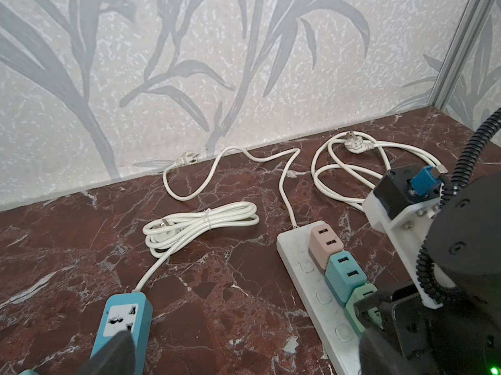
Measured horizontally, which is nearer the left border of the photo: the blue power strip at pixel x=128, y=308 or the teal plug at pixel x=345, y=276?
the blue power strip
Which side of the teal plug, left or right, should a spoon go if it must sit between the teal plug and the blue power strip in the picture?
left
